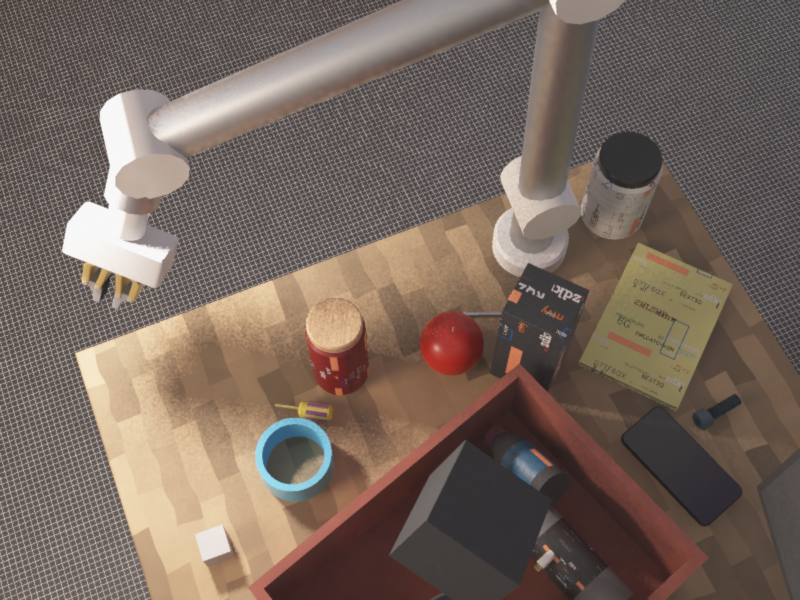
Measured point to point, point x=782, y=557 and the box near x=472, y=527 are 0.36 metres apart.
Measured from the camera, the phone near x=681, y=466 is 1.29 metres away.
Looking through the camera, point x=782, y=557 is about 1.14 metres away.
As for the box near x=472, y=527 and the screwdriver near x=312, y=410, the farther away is the screwdriver.
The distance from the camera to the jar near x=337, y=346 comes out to 1.21 metres.
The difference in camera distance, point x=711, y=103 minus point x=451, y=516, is 1.55 metres.
